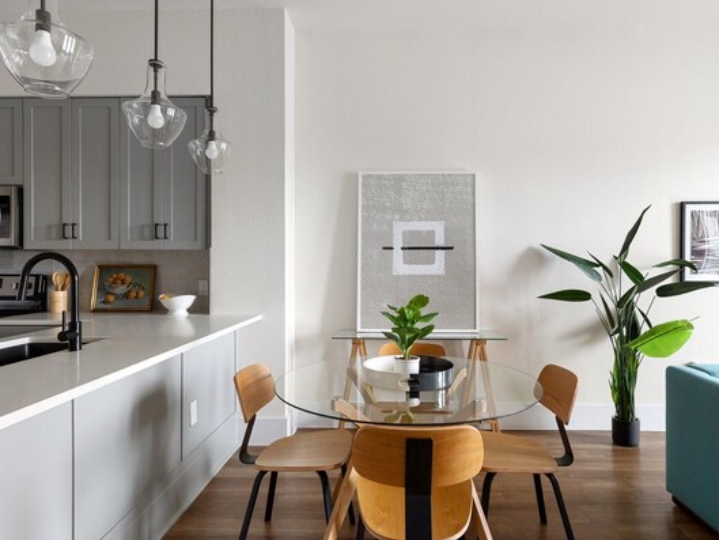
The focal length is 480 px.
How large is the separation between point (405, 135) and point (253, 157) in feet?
3.95

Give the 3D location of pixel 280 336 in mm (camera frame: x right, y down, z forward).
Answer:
(-567, 481, 3533)

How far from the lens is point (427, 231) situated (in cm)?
376

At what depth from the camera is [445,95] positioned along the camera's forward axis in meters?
3.82

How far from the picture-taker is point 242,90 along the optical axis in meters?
3.55

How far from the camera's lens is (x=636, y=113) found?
3.72 metres

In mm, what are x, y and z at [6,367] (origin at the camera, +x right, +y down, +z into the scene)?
(-1262, 350, 1801)

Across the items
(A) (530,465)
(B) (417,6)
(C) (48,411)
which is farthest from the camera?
(B) (417,6)

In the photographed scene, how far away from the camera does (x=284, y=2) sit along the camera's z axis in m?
3.44

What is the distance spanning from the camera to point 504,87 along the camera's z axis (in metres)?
3.79

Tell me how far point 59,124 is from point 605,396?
4618 mm

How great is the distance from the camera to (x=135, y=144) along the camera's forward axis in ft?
11.7

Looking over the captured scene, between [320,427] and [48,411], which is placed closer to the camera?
[48,411]

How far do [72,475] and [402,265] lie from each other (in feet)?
8.29

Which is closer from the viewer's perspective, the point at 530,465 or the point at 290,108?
the point at 530,465

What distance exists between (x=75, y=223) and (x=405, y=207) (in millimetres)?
2436

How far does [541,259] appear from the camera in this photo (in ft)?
12.4

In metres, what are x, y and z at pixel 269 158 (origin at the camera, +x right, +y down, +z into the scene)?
(-0.65, -0.81, 3.53)

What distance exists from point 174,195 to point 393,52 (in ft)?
6.66

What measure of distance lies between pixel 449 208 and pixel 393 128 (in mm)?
788

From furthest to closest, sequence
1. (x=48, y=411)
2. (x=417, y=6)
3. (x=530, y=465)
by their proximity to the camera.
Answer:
1. (x=417, y=6)
2. (x=530, y=465)
3. (x=48, y=411)

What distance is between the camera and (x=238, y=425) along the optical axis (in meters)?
3.54

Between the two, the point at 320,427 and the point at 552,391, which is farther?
the point at 320,427
